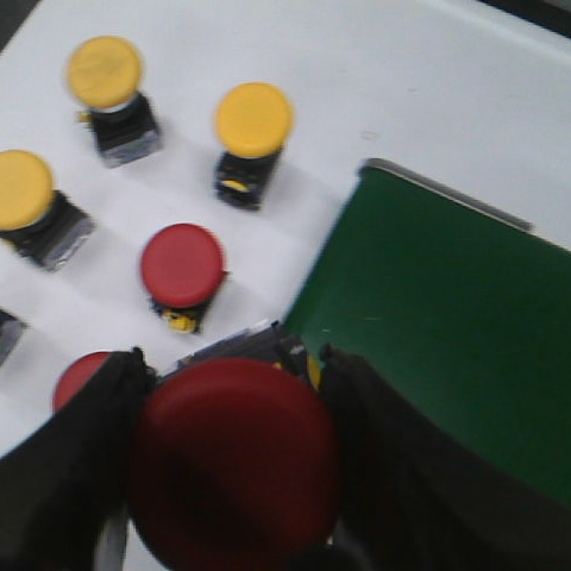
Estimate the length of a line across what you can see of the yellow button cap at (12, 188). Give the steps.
Real size: about 3.7 cm
Edge pixels: (3, 153), (22, 228)
Size in pixels = sqrt((22 - 3)^2 + (228 - 153)^2) = 77 px
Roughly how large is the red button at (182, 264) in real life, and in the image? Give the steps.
Real size: about 3.7 cm
Edge pixels: (182, 224), (182, 307)
Size in pixels = 307 - 224 = 83 px
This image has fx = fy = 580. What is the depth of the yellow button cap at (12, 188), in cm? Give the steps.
Distance = focal length * real size / size in pixels = 580 * 3.7 / 77 = 27.9 cm
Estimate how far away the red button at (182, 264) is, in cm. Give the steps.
Distance = focal length * real size / size in pixels = 580 * 3.7 / 83 = 25.9 cm
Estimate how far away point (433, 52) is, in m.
0.367
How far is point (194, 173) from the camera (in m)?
0.347
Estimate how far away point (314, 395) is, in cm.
10.6
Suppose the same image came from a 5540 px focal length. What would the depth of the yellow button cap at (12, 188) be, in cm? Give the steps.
Distance = focal length * real size / size in pixels = 5540 * 3.7 / 77 = 266.2 cm
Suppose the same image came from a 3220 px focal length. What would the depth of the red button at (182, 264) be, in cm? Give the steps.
Distance = focal length * real size / size in pixels = 3220 * 3.7 / 83 = 143.5 cm
